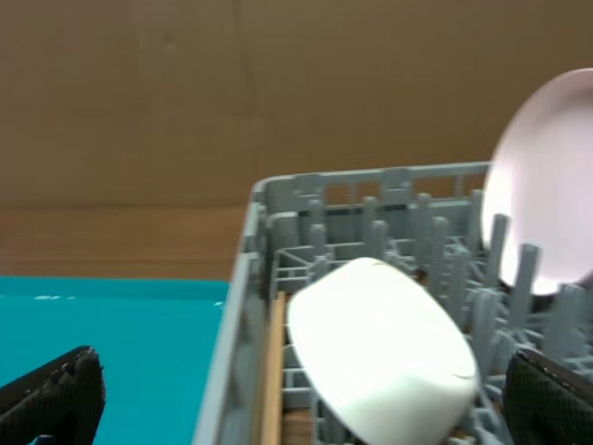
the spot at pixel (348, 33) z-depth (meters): 0.531
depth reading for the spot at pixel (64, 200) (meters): 0.690
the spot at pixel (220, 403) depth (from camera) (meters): 0.192
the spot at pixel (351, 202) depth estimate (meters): 0.472
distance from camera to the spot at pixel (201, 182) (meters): 0.646
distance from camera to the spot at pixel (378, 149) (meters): 0.592
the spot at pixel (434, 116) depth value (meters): 0.565
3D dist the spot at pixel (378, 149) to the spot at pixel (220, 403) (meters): 0.465
